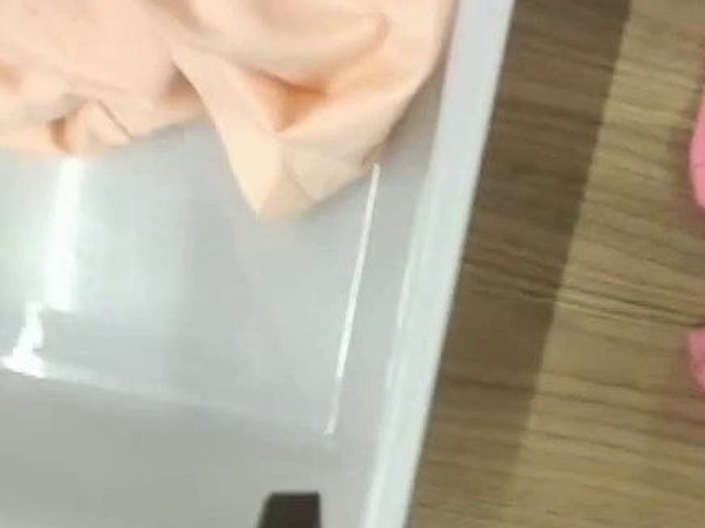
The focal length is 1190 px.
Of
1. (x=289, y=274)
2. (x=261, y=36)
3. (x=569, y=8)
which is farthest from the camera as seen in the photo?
(x=289, y=274)

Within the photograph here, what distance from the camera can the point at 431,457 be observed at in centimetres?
48.6

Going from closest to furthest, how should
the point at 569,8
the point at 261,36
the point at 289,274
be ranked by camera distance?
the point at 261,36, the point at 569,8, the point at 289,274

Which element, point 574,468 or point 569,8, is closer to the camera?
point 569,8

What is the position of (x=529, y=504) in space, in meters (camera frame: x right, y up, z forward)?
(0.074, -0.100, 0.485)

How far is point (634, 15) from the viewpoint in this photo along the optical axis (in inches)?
16.58

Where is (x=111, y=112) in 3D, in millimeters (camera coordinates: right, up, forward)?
(-83, 52, 422)

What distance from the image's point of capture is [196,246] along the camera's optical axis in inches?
18.60

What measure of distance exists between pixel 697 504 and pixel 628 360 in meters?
0.07

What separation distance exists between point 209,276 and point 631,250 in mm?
164

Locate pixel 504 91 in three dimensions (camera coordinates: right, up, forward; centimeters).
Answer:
(5.6, 6.2, 43.6)

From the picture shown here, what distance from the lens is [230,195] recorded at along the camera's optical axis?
46.4 cm

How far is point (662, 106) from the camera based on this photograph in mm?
429

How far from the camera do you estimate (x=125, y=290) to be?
48.3 centimetres

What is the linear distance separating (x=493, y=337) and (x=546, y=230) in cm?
4.8

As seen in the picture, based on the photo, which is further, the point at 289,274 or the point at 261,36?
the point at 289,274

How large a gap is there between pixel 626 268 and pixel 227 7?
7.47 inches

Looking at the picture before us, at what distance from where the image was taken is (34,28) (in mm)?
372

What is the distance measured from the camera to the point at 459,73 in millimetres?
336

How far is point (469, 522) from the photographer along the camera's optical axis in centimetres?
49.3

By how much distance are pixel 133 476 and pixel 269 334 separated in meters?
0.08

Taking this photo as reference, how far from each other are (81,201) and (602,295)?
0.20m

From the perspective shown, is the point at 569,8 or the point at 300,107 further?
the point at 569,8
